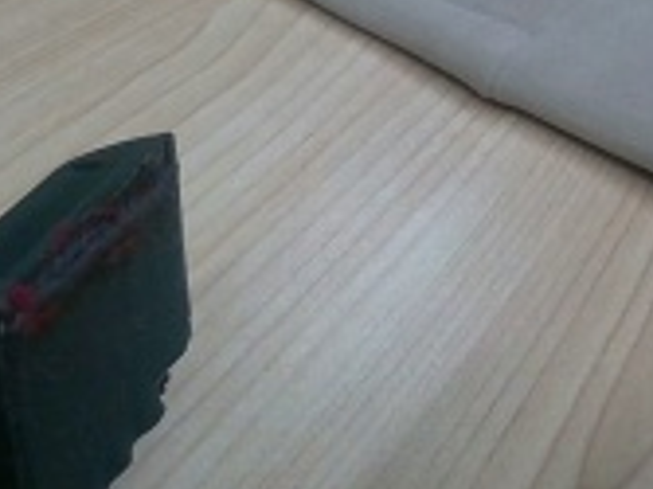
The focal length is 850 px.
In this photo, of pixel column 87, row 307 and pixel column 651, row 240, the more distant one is pixel column 651, row 240.
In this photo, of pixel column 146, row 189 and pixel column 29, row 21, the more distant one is pixel column 29, row 21.
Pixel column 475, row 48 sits 18.9 cm from the camera.
